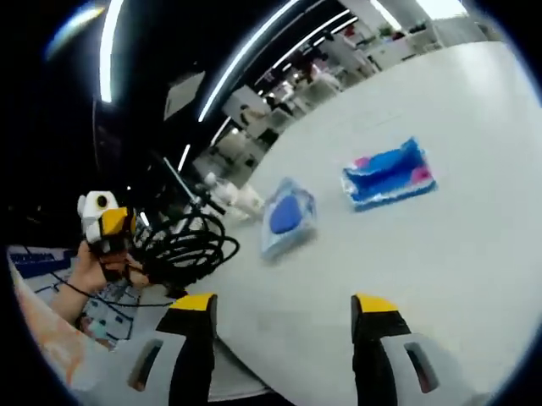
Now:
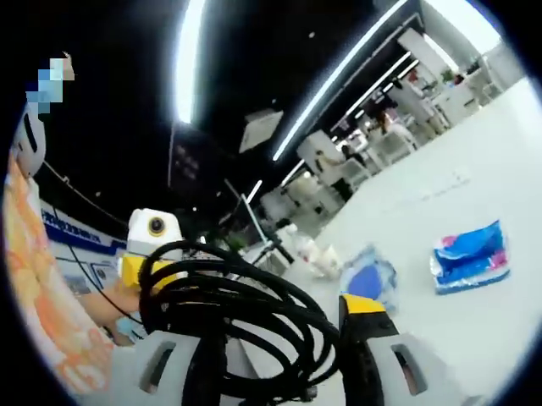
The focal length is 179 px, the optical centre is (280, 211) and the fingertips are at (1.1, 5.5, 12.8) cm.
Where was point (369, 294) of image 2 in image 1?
[289, 222]
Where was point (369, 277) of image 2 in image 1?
[288, 207]
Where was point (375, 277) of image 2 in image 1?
[294, 206]
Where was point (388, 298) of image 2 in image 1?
[307, 222]
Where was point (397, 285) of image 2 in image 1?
[314, 209]
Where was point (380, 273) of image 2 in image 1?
[298, 202]
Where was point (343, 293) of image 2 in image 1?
[266, 228]
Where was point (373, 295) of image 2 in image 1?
[292, 223]
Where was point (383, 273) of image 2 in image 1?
[300, 201]
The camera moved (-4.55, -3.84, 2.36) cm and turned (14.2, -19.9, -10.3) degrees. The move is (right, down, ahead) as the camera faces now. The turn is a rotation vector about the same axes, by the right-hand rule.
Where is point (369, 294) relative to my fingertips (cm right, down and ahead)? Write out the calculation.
In image 1: (289, 222)
Lens distortion: too large to triangulate
Estimated depth: about 27.1 cm
Right of the camera: about 16.2 cm
Down from the camera: about 15.1 cm
From the fingertips = (right, down, depth) - fingertips = (16.2, 15.1, 27.1) - (1.1, 5.5, 12.8) = (15.1, 9.6, 14.3) cm
Between the fingers? no
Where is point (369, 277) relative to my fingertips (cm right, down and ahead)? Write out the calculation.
In image 1: (288, 207)
Lens distortion: too large to triangulate
Estimated depth: about 31.5 cm
Right of the camera: about 18.2 cm
Down from the camera: about 13.3 cm
From the fingertips = (right, down, depth) - fingertips = (18.2, 13.3, 31.5) - (1.1, 5.5, 12.8) = (17.1, 7.8, 18.7) cm
Between the fingers? no
